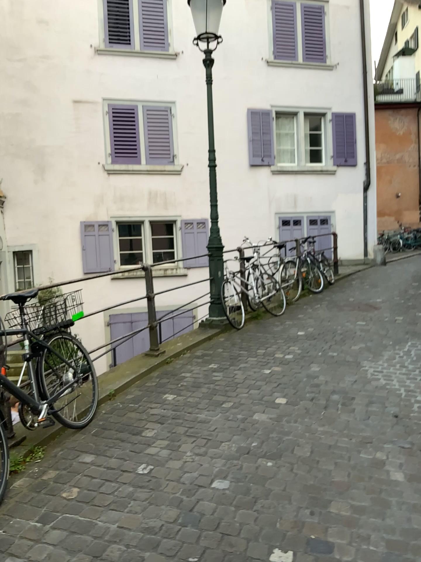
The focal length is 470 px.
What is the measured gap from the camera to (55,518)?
90.1 inches

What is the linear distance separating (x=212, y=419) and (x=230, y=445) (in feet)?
1.36

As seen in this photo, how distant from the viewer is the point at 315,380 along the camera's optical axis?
13.3 ft

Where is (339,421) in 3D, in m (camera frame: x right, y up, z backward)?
(0.88, -0.97, -3.23)

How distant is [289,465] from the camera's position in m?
2.69

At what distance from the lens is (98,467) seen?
2723 millimetres

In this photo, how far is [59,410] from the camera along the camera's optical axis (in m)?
3.44

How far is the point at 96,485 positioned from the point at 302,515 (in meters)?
1.10

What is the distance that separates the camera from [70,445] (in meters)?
2.99

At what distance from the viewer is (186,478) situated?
2.59m

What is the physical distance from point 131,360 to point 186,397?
1.24 metres

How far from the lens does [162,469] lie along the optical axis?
268cm

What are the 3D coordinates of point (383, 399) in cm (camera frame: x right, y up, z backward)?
(131, -91, -356)

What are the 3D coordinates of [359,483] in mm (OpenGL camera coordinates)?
(788, -1080, -2498)

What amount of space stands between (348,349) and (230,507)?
9.38 feet

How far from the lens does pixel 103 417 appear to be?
11.2 ft
